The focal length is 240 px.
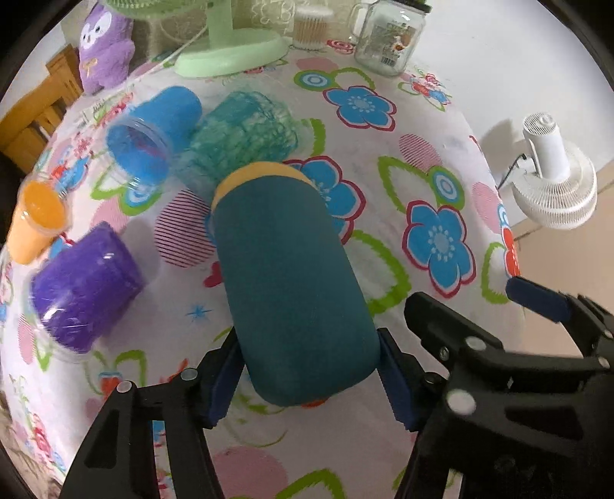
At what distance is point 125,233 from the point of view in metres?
0.149

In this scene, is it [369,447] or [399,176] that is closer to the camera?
[369,447]

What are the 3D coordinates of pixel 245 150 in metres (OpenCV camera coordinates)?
(-0.037, -0.068, 0.122)

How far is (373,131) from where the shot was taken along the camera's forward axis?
0.661ft

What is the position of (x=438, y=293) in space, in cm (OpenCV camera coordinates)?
(10.1, 2.0, 16.5)

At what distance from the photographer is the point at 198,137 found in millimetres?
114

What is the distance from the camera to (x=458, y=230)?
0.602ft

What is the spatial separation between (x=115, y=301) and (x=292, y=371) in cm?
11.5

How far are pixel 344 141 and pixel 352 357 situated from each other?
7.39 inches

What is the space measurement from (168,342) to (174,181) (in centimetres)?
12.9

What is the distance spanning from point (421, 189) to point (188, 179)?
18.7 cm

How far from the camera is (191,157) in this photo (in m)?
0.114

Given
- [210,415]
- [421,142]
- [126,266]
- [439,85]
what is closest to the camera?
[210,415]

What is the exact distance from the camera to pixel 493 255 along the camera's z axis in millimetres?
183

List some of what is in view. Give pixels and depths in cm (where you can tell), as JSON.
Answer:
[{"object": "purple jar", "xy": [85, 288]}, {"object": "teal cup", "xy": [292, 284], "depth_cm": 8.5}]

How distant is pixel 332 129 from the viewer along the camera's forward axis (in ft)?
0.643

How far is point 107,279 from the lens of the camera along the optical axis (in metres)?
0.096

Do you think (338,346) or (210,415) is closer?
(210,415)
